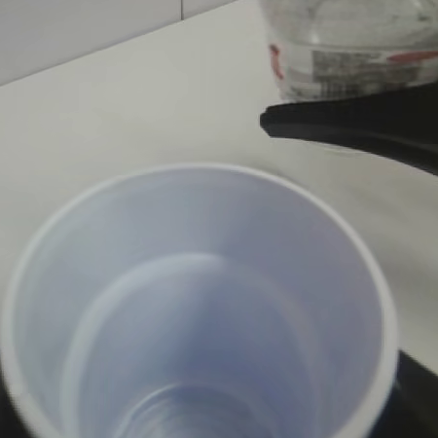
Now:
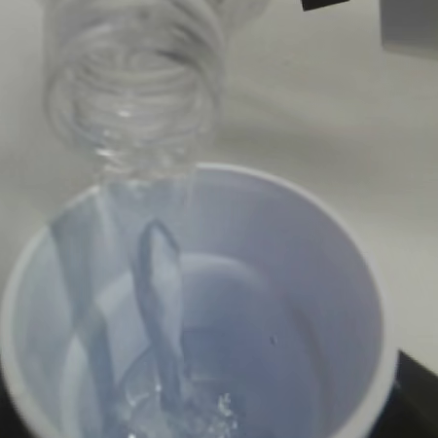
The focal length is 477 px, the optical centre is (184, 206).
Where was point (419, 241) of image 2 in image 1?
out of view
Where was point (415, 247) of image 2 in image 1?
out of view
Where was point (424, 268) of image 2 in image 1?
out of view
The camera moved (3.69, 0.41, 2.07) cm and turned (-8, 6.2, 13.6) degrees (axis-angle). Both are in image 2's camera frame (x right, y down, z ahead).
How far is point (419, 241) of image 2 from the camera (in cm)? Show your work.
Same point in image 1: out of view, so can't triangulate
Estimated depth ≈ 21.7 cm
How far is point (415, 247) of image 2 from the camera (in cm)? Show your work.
Same point in image 1: out of view, so can't triangulate
Estimated depth ≈ 21.6 cm
